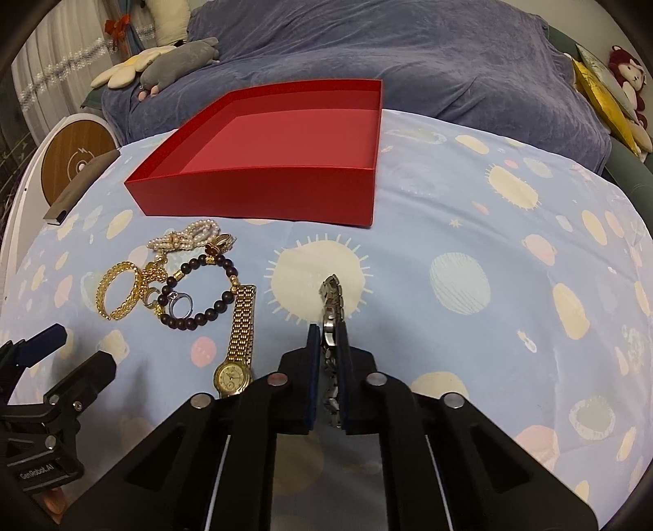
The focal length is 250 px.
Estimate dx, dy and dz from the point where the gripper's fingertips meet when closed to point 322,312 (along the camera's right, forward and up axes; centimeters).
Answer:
(-0.4, 1.5, 0.9)

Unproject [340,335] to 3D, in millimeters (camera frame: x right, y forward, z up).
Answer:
(6, 108, -31)

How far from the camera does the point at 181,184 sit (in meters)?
0.17

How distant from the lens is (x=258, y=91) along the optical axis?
0.30m

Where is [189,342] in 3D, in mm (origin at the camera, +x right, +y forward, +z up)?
(-87, 138, -49)

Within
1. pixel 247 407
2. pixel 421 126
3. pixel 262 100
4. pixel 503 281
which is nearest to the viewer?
pixel 247 407

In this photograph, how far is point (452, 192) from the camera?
19.7cm

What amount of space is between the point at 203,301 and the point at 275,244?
65mm

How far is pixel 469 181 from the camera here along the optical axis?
207 millimetres

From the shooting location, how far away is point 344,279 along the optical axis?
0.514ft

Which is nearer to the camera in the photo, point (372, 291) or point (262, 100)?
point (372, 291)

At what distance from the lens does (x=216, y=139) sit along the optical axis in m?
0.30

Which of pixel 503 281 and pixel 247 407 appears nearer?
pixel 247 407

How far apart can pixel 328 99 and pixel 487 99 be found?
59.1 cm

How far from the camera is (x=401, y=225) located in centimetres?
17.9

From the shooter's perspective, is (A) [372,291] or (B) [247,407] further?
(A) [372,291]

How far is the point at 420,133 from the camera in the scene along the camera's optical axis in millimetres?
261

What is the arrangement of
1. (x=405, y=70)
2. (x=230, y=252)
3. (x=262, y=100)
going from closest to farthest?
1. (x=230, y=252)
2. (x=262, y=100)
3. (x=405, y=70)

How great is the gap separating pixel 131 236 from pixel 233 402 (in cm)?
23.2

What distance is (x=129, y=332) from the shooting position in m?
0.14

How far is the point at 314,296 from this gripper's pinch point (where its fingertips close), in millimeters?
30

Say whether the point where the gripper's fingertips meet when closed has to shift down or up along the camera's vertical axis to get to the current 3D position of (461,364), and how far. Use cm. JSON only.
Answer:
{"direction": "down", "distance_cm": 1.9}

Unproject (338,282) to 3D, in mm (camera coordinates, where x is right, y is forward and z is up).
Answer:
(7, 150, -10)

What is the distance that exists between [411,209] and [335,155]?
0.337ft

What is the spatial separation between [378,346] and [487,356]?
0.220 ft

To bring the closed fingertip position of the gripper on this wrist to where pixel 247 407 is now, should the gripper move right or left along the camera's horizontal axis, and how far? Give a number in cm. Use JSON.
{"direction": "left", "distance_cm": 2.4}

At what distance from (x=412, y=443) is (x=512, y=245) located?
7.09 inches
